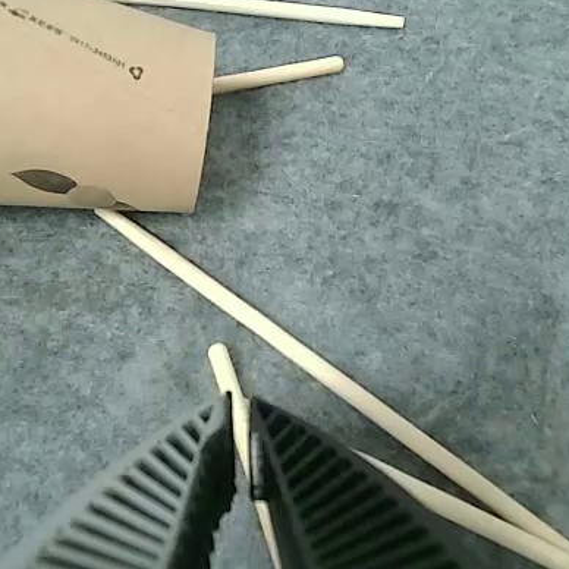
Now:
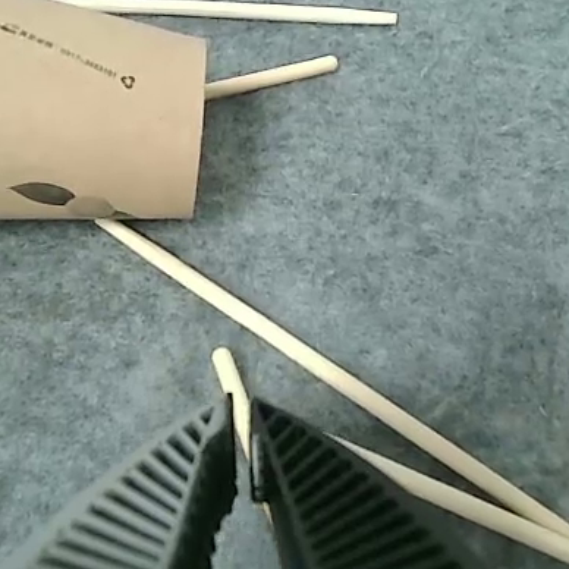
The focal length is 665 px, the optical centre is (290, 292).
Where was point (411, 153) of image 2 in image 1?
[413, 157]
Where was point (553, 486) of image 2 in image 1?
[542, 493]
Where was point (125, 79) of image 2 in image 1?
[133, 70]
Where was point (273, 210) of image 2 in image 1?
[274, 208]
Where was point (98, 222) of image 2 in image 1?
[98, 212]
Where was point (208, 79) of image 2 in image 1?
[216, 74]
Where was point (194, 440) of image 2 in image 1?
[193, 439]
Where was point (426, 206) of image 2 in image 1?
[426, 210]
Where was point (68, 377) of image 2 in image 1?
[62, 367]
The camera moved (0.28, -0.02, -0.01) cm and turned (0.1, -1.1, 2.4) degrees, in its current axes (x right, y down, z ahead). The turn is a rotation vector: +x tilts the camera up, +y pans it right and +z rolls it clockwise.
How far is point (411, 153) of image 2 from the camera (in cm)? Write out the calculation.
Same point in image 1: (413, 157)
Lens distortion: small
With the camera's turn undone = (413, 157) rotated by (-0.1, 1.1, -2.4) degrees = (420, 152)
Disparity in x = 420 - 411 = 9 px, too small to triangulate
Depth ~ 18.1 cm
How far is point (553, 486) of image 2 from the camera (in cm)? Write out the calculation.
Same point in image 1: (542, 493)
Lens distortion: small
With the camera's turn undone = (542, 493) rotated by (-0.1, 1.1, -2.4) degrees = (565, 485)
Disparity in x = 565 - 553 = 12 px
Pixels from centre = 565 - 290 = 275 px
Depth = (focal length * move right - pixels from centre * move ahead) / disparity = (665 * 0.28 - 275 * (-0.01)) / 12 = (186.2 - (-2.75)) / 12 = 188.95 / 12 = 15.7 cm
